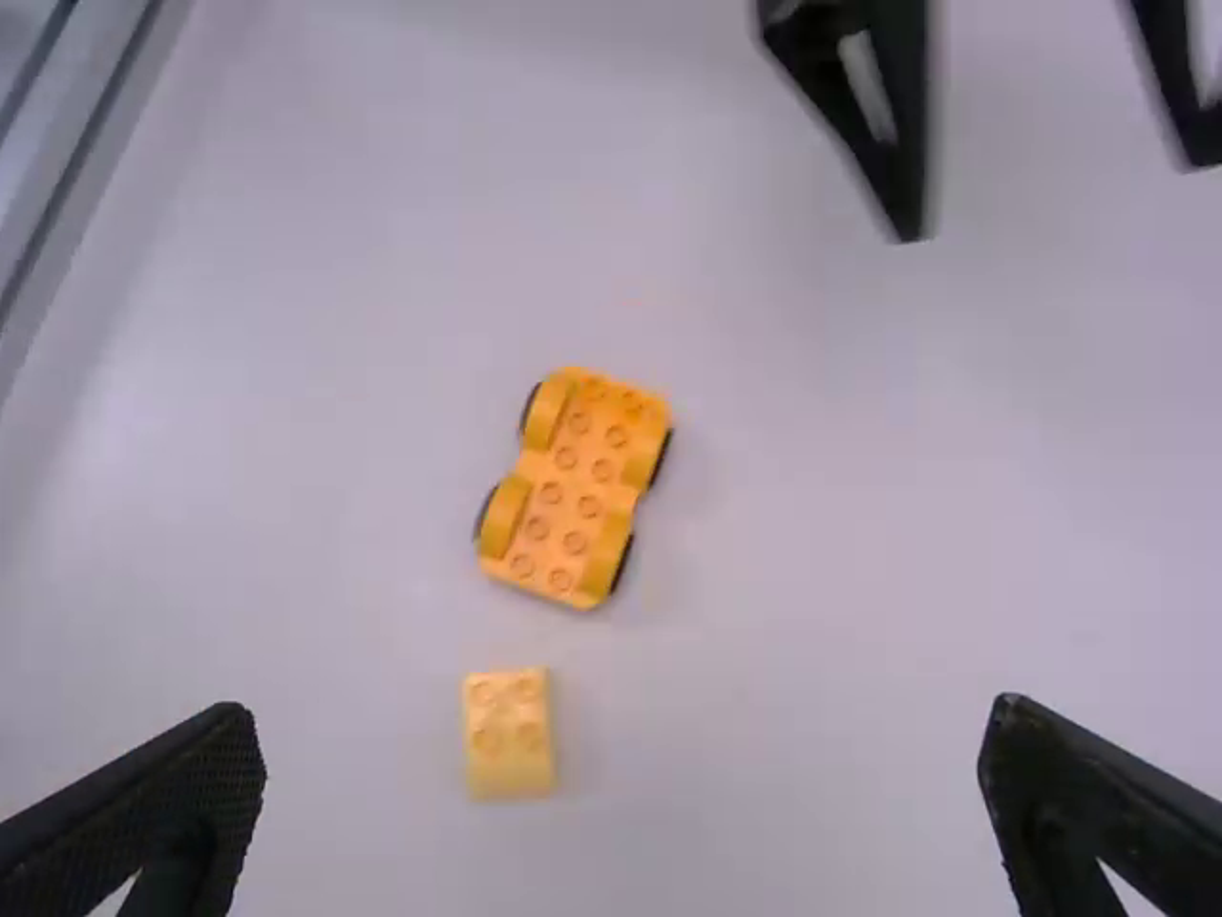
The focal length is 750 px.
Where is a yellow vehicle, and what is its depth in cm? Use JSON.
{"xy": [554, 535], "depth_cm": 29.5}
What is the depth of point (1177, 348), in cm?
36.1
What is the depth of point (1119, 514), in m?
0.34
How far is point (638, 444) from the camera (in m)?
0.30
